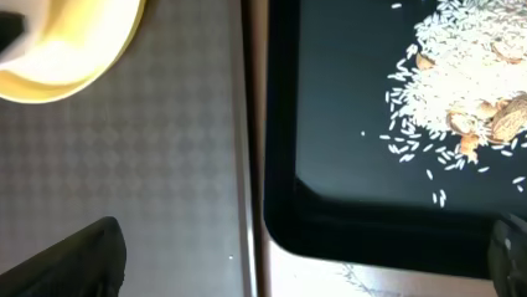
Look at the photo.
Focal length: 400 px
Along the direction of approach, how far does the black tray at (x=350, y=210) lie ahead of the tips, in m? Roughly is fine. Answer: 0.14 m
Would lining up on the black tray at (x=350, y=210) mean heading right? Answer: Yes
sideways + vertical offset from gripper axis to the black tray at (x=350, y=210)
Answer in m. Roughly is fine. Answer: 0.03 m to the right, 0.10 m down
